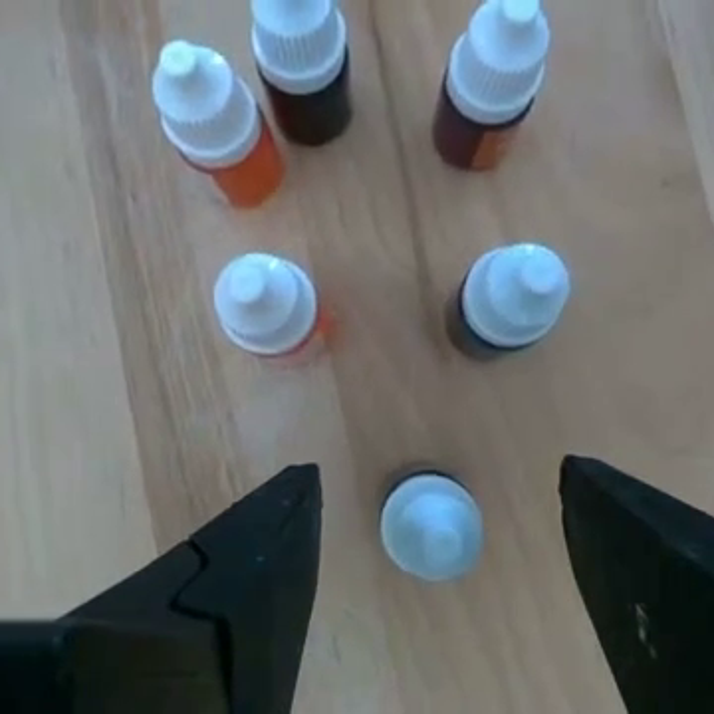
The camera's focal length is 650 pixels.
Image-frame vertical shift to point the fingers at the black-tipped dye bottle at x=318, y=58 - up
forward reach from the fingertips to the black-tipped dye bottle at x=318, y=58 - 3.0cm
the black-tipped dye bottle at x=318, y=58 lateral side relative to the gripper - left
